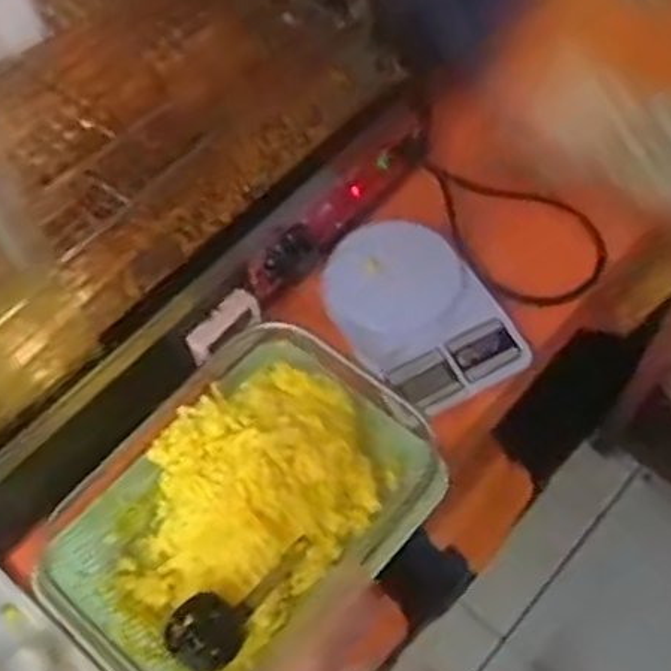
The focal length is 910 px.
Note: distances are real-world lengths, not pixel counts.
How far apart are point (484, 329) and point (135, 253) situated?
1.028ft

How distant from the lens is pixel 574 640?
4.883 ft

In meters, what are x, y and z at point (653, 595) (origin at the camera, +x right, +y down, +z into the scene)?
(0.505, 0.412, 1.449)

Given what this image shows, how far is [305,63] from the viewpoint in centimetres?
83.0

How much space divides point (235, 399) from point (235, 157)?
21.1 cm

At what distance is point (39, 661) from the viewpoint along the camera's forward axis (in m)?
0.68

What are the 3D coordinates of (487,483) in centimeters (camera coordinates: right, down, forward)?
(25.0, 24.2, 149.6)

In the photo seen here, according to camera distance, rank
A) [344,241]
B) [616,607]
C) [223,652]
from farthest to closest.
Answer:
[616,607] > [344,241] > [223,652]

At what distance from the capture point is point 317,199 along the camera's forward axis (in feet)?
2.75

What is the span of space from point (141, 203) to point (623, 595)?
106.3 cm

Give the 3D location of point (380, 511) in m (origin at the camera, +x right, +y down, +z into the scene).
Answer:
(0.037, 0.146, 0.755)

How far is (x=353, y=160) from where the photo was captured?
2.890ft

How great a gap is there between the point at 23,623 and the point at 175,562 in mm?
125

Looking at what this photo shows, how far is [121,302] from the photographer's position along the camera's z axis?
752 millimetres

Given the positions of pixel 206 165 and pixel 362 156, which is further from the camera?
pixel 362 156

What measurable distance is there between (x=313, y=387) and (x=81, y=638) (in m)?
0.27

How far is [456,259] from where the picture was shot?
0.85 metres

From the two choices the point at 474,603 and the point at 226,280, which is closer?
the point at 226,280

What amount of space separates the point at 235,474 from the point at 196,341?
12.7 cm

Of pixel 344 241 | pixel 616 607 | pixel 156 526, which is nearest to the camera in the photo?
pixel 156 526

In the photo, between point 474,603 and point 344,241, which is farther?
point 474,603

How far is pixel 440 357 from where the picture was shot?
2.683ft

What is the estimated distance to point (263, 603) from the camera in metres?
0.71
